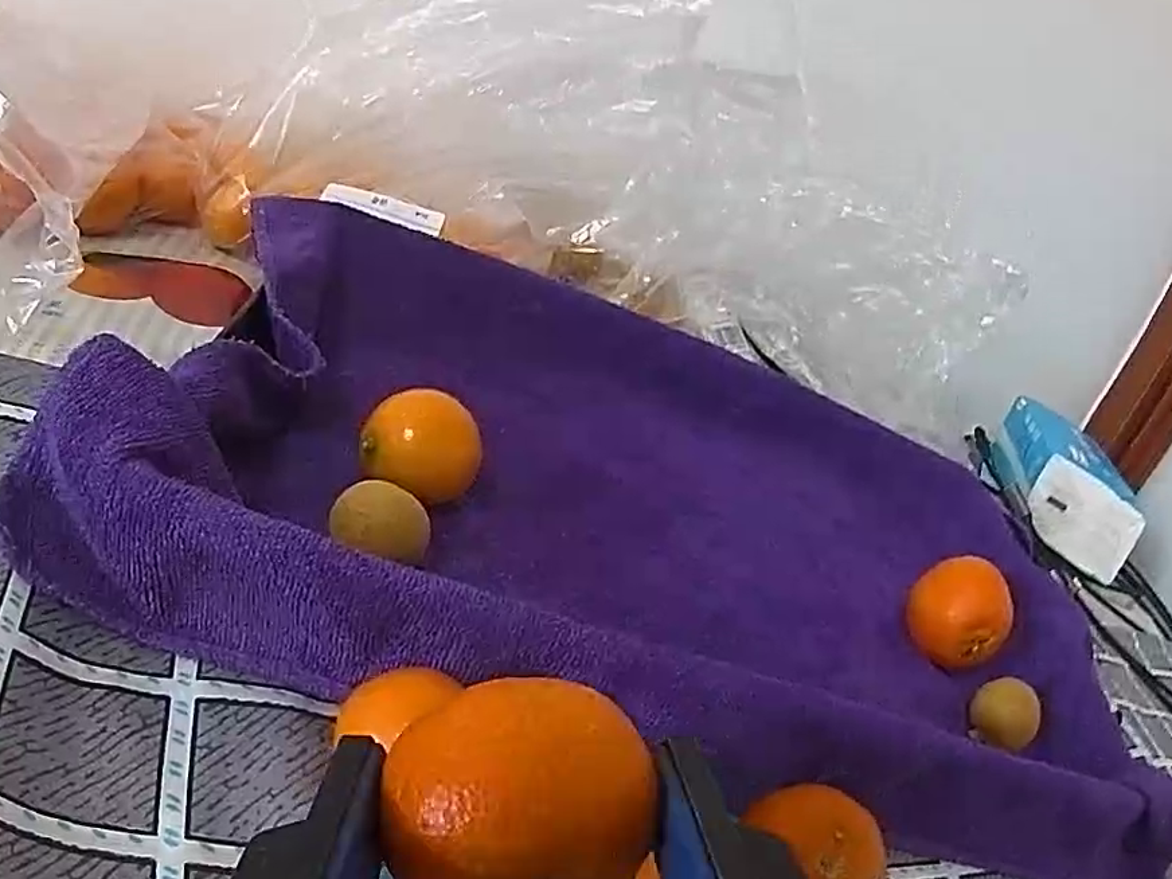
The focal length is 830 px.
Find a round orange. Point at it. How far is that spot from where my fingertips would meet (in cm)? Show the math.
Where the fingertips would meet: at (517, 764), depth ≈ 13.1 cm
Round orange: at (516, 804), depth ≈ 9.9 cm
Ahead = object depth - fingertip depth = 9.9 - 13.1 = -3.2 cm
Right of the fingertips ≈ 0.0 cm
Down from the fingertips ≈ -0.3 cm
Total distance = sqrt(ahead^2 + right^2 + down^2) = sqrt((-3.2)^2 + 0.0^2 + (-0.3)^2) = 3.2 cm
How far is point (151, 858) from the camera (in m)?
0.135
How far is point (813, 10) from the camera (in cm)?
38.0
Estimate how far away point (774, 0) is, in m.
0.376
